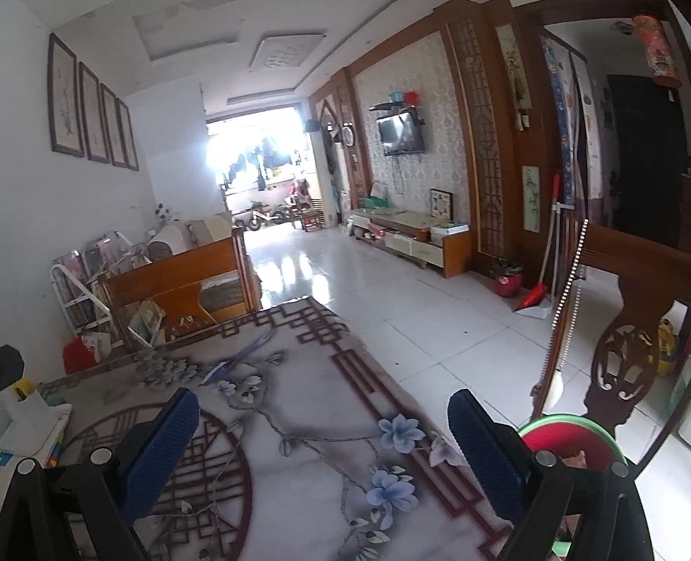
Input: Is the spot at pixel (385, 285) in front of the spot at pixel (495, 401), as seen from the camera?
[A] Yes [B] No
Output: [B] No
Input: Tell me how far into the scene the spot at pixel (393, 270) sits, measured from the camera.
[A] 2.94m [B] 4.36m [C] 1.99m [D] 6.47m
Output: [A] 2.94m
Input: Length of the straight line joining the spot at pixel (379, 213) and the spot at pixel (134, 113)?
[A] 0.82m [B] 3.05m [C] 1.58m
Output: [B] 3.05m
Input: If I'm looking through this camera, how far away is the spot at pixel (505, 183)?
[A] 3.90m [B] 2.04m [C] 7.44m
Output: [B] 2.04m
Input: Does the spot at pixel (134, 113) fall at a range of less than 1m from the camera?
[A] No [B] Yes
Output: [A] No
Input: Identify whichever of the spot at pixel (536, 402) and the spot at pixel (379, 213) lies farther from the camera.
[A] the spot at pixel (379, 213) [B] the spot at pixel (536, 402)
Output: [A] the spot at pixel (379, 213)
Input: Based on this photo, what's the distance between the spot at pixel (385, 285) and the spot at pixel (505, 183)?
[A] 1.32m [B] 0.77m [C] 0.26m [D] 0.45m
Output: [A] 1.32m
